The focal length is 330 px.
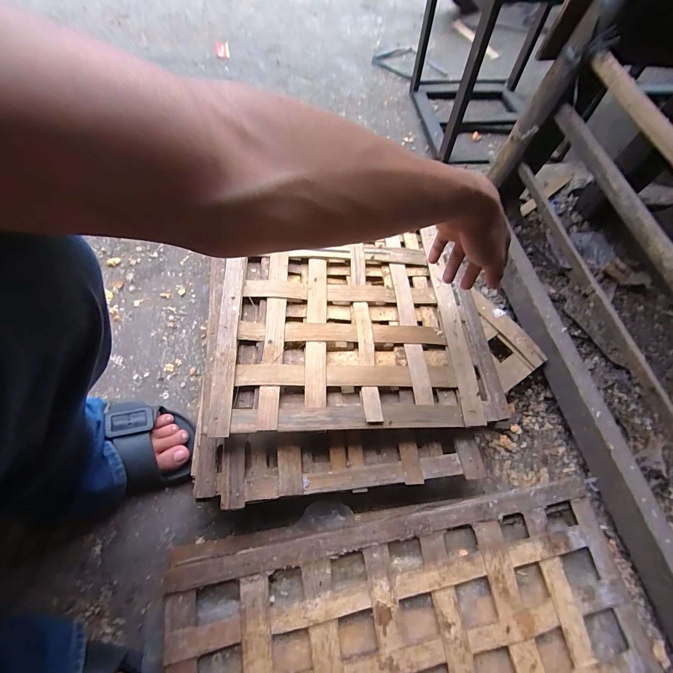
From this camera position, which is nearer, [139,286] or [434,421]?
[434,421]

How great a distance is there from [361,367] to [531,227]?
568mm

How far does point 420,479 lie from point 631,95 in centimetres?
53.9

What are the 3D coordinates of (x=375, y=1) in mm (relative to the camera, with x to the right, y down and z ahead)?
(144, -1223, 1219)

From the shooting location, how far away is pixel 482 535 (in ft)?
1.42

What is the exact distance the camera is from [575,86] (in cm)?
47.6

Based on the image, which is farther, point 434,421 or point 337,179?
point 434,421

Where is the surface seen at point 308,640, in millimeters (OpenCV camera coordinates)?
(-31, 340, 374)

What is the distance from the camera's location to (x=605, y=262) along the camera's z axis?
707 mm

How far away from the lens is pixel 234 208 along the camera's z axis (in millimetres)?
146

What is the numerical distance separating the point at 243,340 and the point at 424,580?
1.242ft

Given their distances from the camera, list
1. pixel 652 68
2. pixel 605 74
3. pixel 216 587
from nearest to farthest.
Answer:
pixel 216 587 → pixel 605 74 → pixel 652 68

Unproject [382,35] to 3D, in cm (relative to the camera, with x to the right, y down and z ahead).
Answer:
(16.0, -105.2, 116.6)

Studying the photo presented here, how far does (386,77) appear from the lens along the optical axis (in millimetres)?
1039

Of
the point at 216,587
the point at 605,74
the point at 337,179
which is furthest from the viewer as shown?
the point at 605,74

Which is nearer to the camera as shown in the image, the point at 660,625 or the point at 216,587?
the point at 216,587

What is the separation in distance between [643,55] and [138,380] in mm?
956

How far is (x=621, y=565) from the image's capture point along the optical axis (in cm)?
48.3

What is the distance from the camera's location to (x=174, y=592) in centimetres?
36.9

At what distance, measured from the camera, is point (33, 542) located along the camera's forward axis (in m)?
0.43

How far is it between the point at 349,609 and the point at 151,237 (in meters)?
0.44

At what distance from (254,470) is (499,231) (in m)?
0.39

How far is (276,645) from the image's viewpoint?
1.219ft
